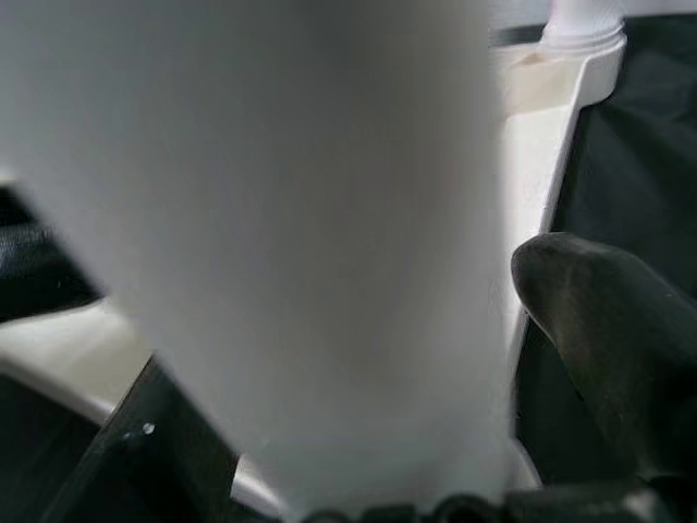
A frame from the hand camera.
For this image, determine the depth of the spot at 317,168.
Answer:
4.8 cm
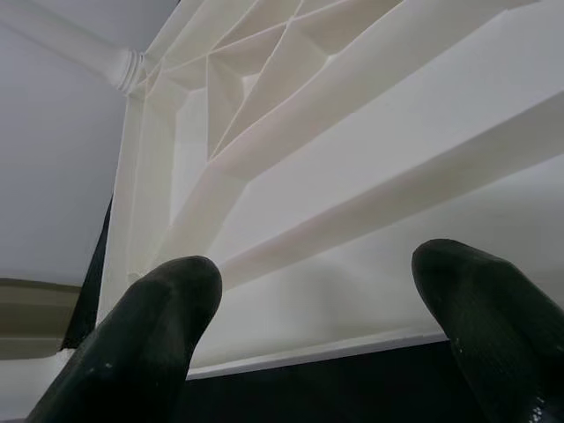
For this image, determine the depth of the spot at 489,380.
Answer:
7.0 cm
